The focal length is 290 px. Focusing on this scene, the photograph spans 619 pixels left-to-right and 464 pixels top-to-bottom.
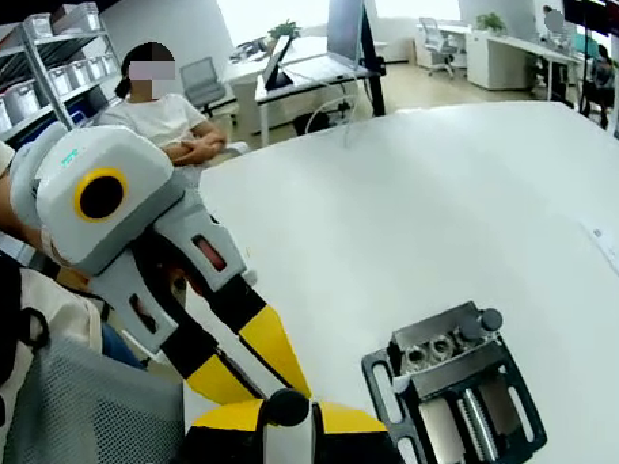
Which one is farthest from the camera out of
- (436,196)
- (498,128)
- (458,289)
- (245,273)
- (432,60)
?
(432,60)

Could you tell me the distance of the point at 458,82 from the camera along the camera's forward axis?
2.832m

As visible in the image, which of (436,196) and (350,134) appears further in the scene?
(350,134)

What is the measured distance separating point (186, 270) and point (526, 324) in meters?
0.306

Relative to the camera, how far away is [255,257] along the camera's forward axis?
0.367 metres

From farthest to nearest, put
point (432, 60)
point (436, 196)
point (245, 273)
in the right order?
point (432, 60) > point (436, 196) > point (245, 273)

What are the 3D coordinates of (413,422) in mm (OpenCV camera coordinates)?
(88, 148, 183)

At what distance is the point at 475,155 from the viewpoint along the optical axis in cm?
44.7

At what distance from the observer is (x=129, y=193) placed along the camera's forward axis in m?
0.118

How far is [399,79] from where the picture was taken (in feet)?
10.131

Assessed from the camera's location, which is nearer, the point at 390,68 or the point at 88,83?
the point at 88,83

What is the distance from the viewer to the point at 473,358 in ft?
0.583

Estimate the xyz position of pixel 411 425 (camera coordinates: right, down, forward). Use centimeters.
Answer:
(8.7, 15.0, 18.1)

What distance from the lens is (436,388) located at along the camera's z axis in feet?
0.561

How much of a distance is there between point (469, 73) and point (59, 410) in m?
3.965

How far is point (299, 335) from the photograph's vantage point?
10.71 inches

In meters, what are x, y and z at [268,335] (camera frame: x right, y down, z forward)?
(-0.019, 0.048, 0.125)

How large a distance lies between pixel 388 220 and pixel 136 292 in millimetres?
311

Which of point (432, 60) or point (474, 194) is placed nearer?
point (474, 194)

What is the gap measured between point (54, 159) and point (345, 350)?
10.44 inches

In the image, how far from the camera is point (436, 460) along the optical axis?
0.466ft

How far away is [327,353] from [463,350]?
12.5cm

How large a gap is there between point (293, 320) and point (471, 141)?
0.479 meters
